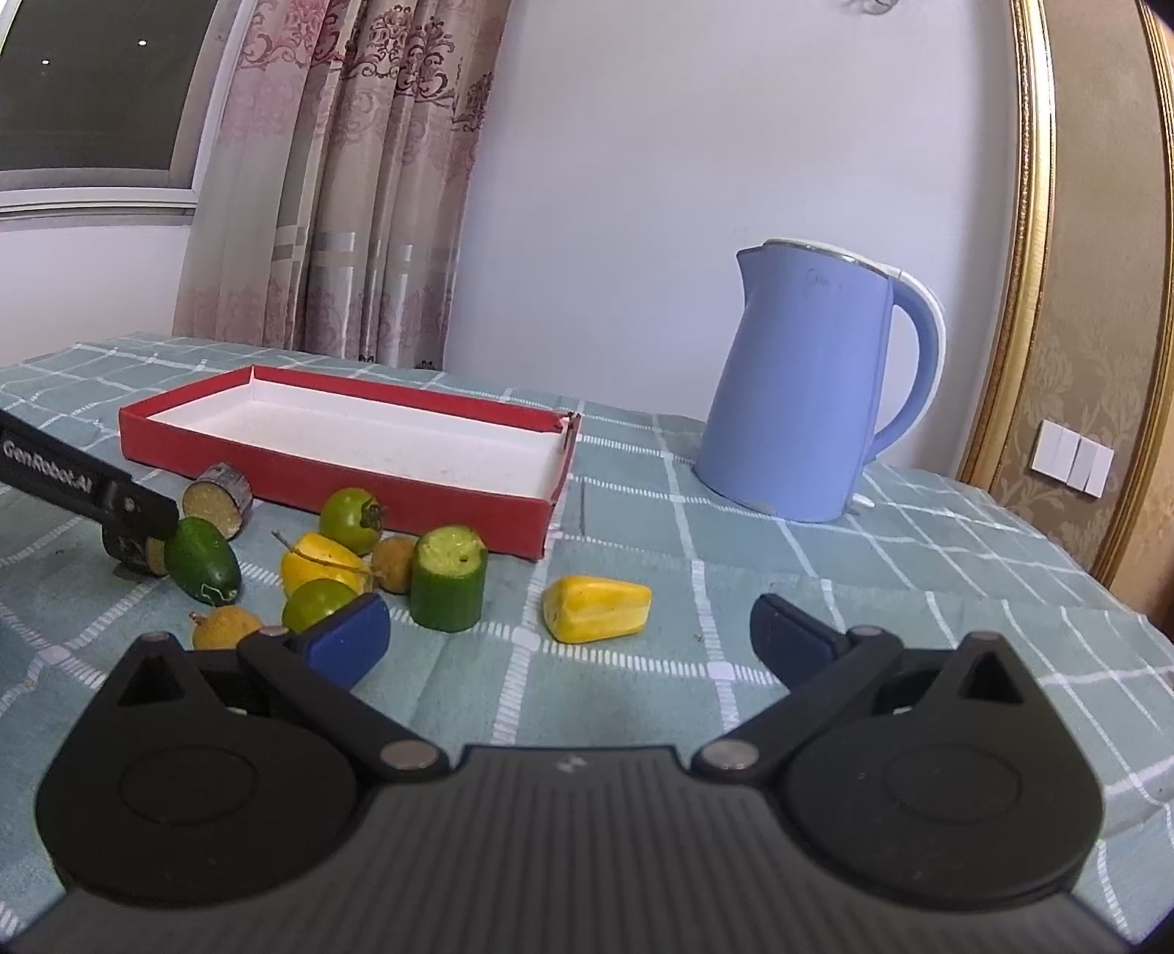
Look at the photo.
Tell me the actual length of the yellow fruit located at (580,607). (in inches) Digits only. 2.0
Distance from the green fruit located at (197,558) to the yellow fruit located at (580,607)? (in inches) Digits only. 6.7
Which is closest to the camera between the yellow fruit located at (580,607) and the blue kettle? yellow fruit
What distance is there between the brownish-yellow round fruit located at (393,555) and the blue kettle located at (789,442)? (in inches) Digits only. 12.8
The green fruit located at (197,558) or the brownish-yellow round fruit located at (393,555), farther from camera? brownish-yellow round fruit
